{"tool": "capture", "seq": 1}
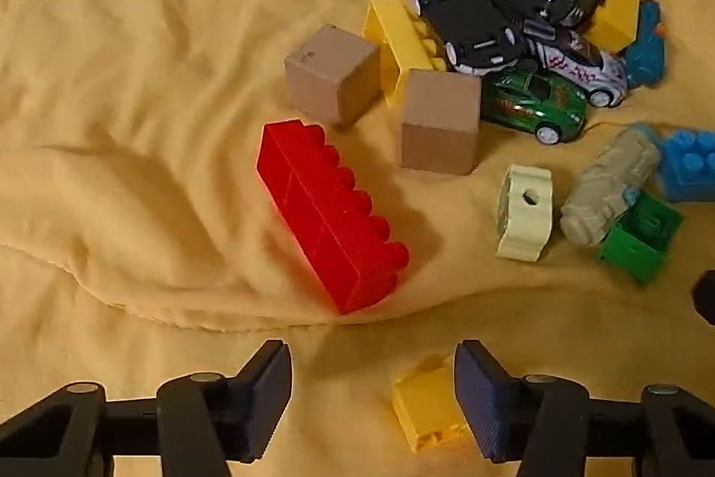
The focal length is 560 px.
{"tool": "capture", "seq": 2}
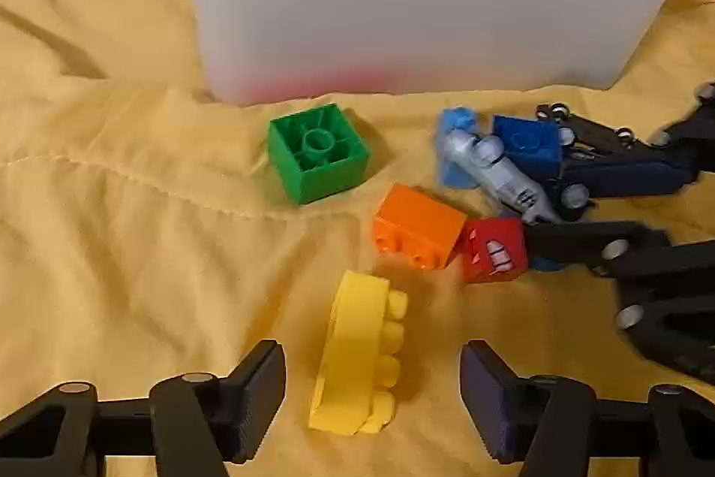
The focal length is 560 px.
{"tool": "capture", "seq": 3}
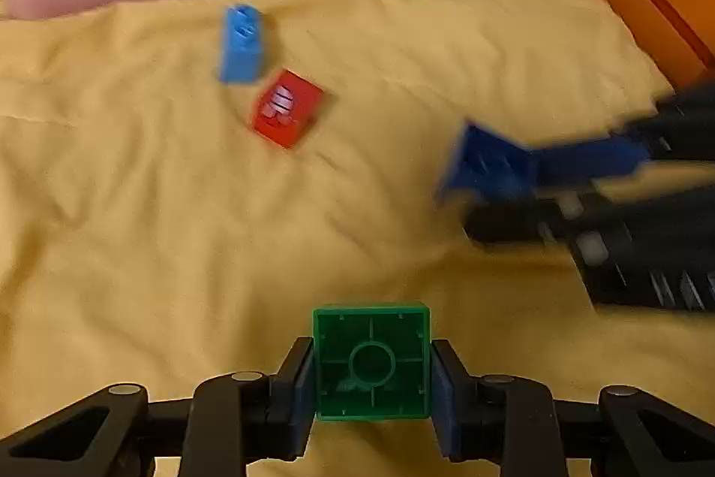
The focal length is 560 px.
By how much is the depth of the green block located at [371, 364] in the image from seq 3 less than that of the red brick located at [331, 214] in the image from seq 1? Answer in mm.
55 millimetres
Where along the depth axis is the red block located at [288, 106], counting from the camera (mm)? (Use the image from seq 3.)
around 217 millimetres
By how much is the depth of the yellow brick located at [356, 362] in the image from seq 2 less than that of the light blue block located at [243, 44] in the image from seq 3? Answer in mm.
56 millimetres
